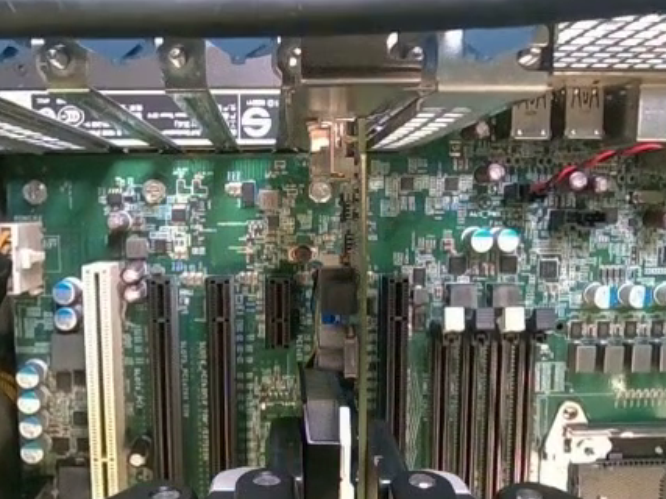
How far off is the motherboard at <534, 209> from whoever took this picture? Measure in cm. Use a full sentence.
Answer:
Looking through the camera, the motherboard at <534, 209> is about 22.7 centimetres away.
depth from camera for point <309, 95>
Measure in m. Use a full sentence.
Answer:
From where the picture was taken, point <309, 95> is about 0.118 metres away.
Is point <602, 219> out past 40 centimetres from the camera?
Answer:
No.
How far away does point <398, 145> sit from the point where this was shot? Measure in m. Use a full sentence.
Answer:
The distance from the camera to point <398, 145> is 0.195 metres.
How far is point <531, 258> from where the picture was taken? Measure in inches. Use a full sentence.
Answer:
Relative to the camera, point <531, 258> sits at a depth of 9.0 inches.
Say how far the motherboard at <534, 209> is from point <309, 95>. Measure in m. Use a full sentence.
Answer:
A straight line from the motherboard at <534, 209> to point <309, 95> would be 0.133 metres long.
